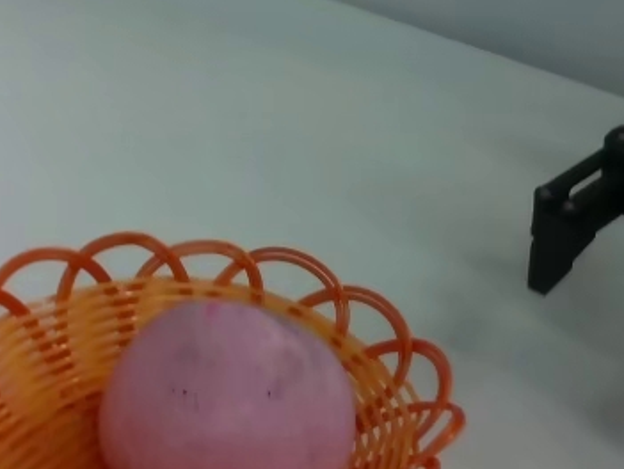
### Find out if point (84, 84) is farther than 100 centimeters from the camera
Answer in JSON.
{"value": false}

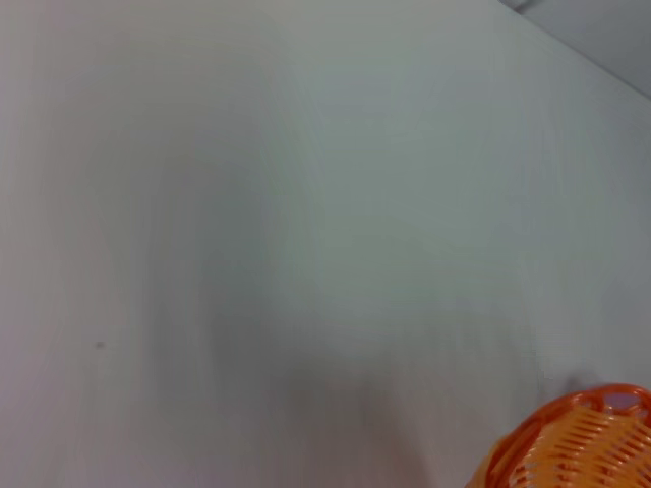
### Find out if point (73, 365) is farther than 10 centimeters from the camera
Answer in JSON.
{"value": true}

